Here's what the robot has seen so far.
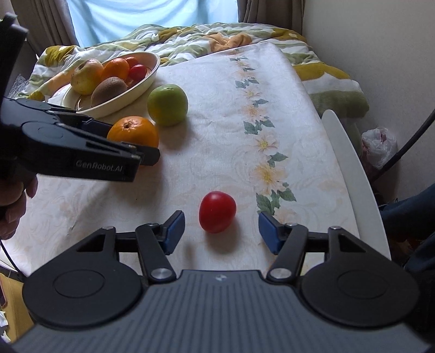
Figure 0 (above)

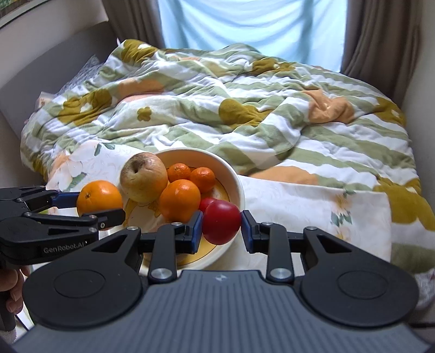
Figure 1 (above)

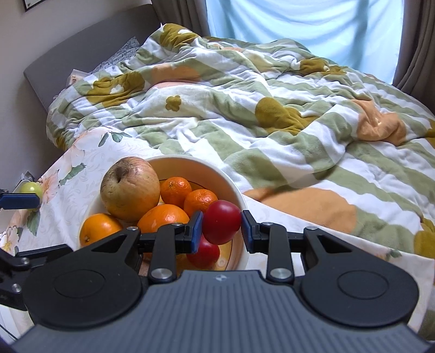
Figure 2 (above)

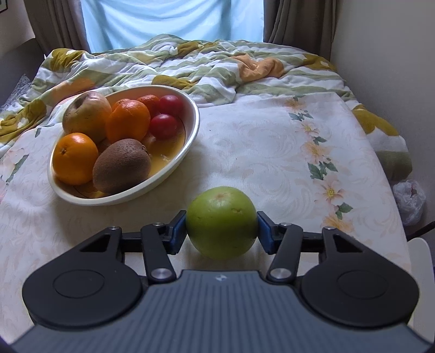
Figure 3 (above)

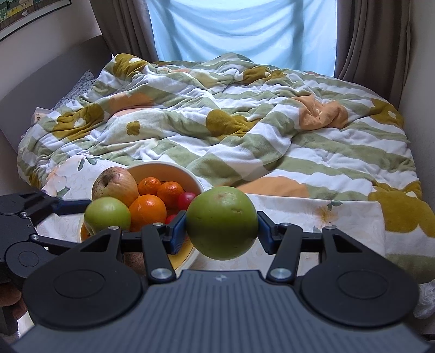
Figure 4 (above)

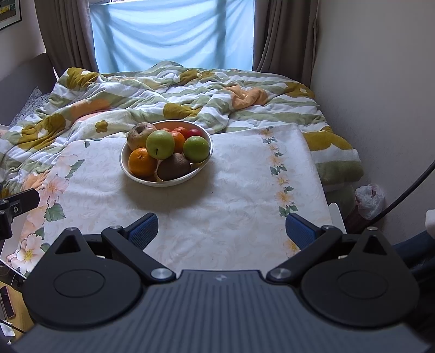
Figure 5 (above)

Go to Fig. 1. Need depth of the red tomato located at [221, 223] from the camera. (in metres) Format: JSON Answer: {"value_m": 0.129}
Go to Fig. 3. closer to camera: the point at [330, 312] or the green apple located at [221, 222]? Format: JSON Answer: {"value": "point at [330, 312]"}
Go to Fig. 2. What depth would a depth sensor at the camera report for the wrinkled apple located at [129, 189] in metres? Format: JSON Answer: {"value_m": 0.184}
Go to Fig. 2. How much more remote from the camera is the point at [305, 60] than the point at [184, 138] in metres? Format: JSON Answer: {"value_m": 0.198}
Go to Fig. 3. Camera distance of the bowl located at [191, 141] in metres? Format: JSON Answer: {"value_m": 0.188}
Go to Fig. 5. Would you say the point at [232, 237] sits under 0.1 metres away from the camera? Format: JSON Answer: {"value": false}
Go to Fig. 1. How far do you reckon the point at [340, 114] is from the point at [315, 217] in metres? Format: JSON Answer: {"value_m": 0.569}
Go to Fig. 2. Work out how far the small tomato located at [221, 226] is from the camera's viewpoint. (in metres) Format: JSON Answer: {"value_m": 0.128}
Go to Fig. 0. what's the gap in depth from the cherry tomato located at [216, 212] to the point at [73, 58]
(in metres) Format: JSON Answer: {"value_m": 0.576}
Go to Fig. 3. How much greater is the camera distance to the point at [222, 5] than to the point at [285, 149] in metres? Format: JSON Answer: {"value_m": 0.799}
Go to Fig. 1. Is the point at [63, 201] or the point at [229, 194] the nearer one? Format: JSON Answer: {"value": "point at [63, 201]"}
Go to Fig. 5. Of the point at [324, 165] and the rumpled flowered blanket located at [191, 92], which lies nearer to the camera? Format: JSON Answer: {"value": "point at [324, 165]"}
